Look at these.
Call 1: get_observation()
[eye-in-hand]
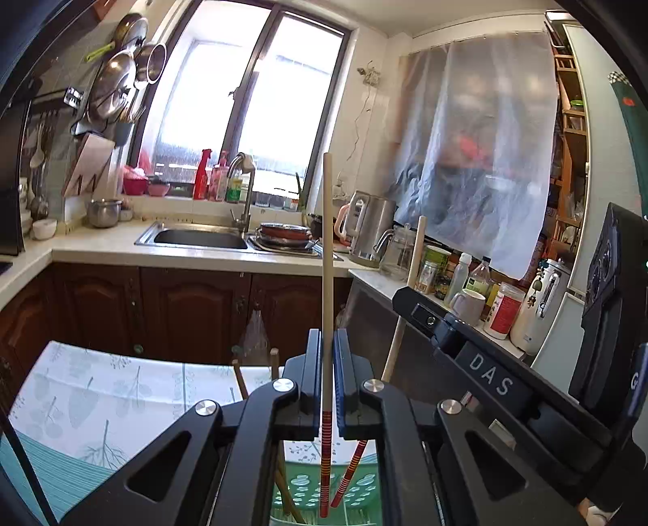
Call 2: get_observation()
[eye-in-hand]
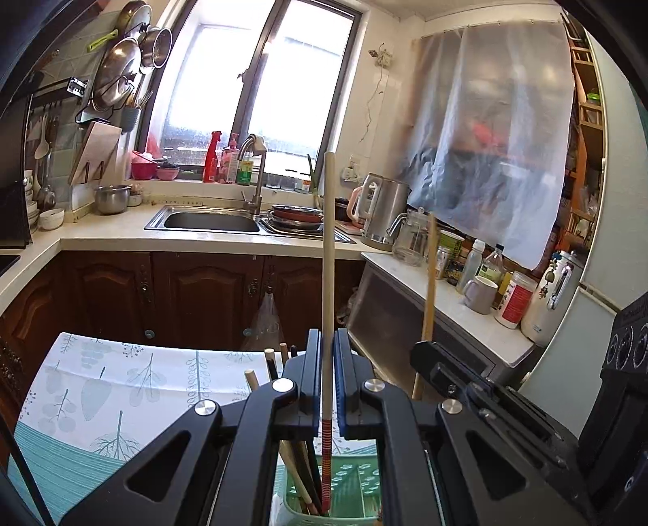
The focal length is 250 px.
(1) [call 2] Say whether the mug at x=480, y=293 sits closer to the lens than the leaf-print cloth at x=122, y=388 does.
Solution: no
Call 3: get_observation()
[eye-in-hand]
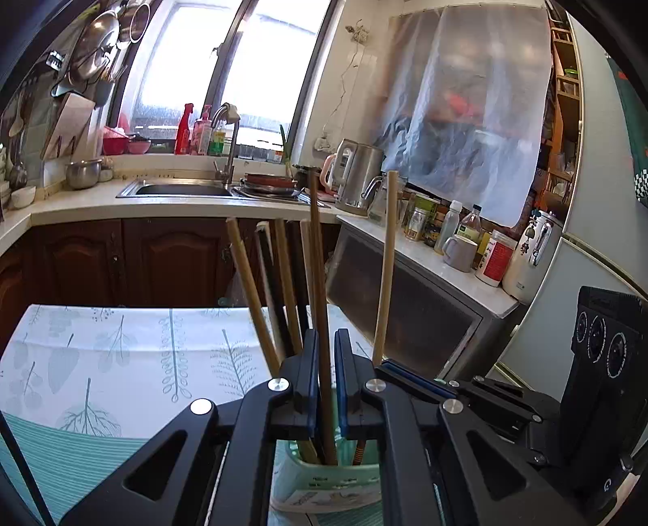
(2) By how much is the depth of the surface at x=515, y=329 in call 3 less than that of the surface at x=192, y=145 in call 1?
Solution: 67.0 cm
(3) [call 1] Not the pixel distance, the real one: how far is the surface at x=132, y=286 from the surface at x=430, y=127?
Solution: 149.8 cm
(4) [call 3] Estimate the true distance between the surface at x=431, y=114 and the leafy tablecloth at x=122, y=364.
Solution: 130.4 cm
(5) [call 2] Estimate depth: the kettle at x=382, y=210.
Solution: 98.8 cm
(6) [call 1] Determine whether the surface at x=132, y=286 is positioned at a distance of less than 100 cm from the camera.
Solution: yes
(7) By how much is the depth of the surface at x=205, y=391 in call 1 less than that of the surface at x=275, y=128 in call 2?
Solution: 83.3 cm
